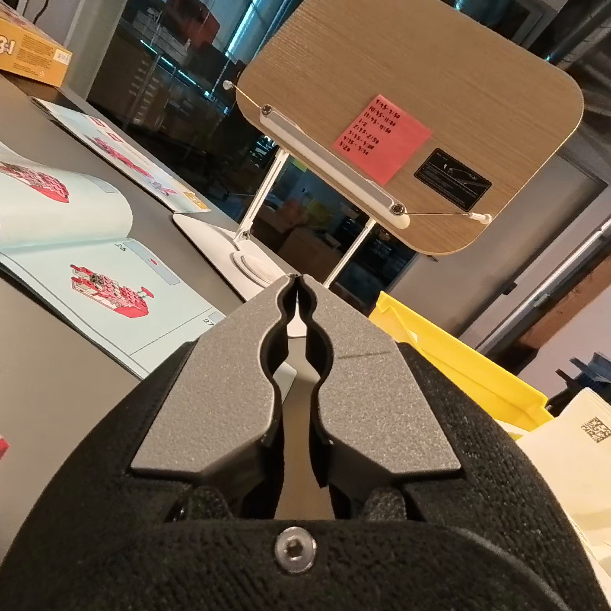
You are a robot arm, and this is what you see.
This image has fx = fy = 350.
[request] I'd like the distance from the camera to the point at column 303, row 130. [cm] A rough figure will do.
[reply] 40 centimeters.
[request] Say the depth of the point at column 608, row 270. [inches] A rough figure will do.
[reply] 95 inches.
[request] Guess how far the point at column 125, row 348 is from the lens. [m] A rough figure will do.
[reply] 0.20 meters.
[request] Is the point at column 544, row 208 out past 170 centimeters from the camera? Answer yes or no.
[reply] Yes.
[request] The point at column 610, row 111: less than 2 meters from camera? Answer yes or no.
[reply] No.
